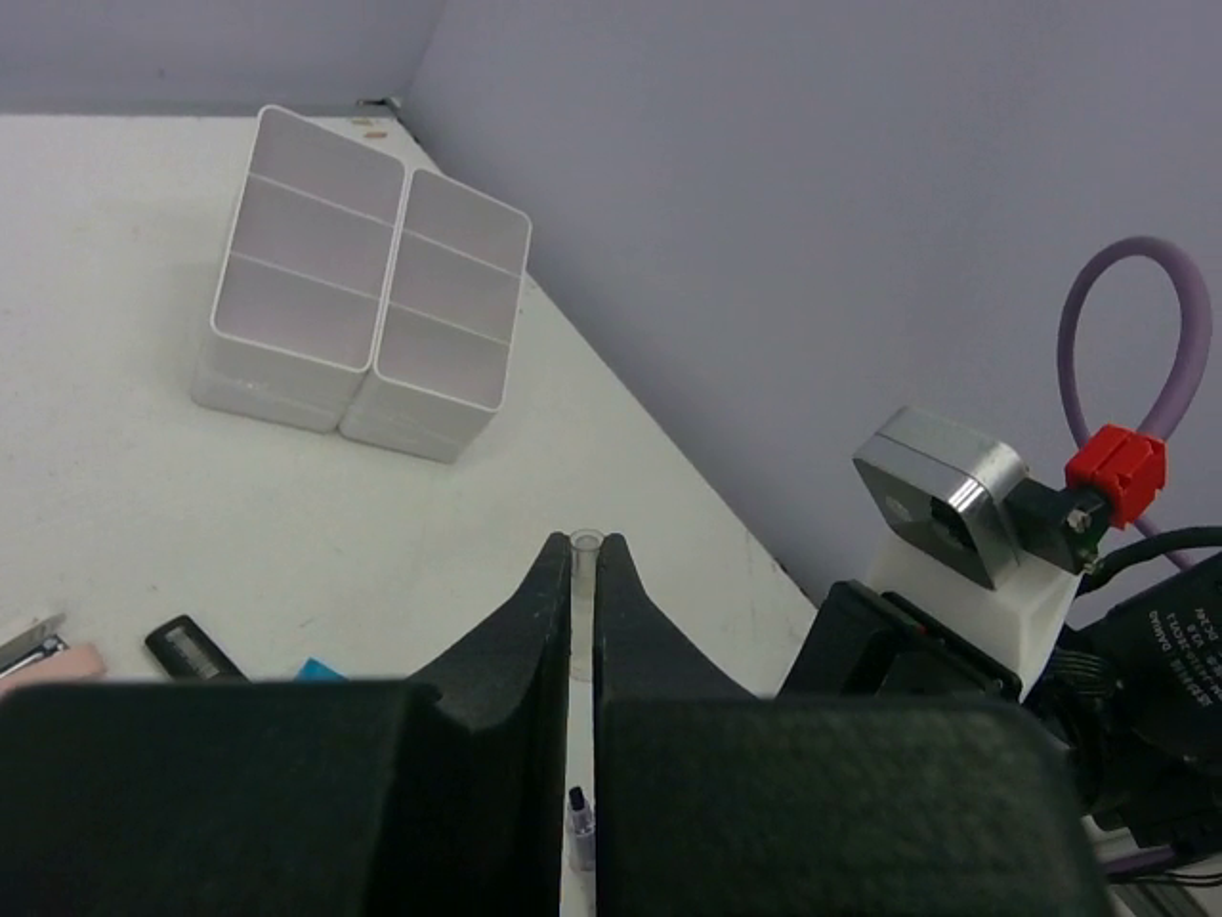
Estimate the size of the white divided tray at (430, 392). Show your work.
True size ≈ 19.4 cm
Edges: (410, 451), (484, 196)
Apparent size = √((484 − 410)² + (451 − 196)²) = 266 px
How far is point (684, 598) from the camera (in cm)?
62.6
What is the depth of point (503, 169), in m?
0.803
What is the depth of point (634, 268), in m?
0.756
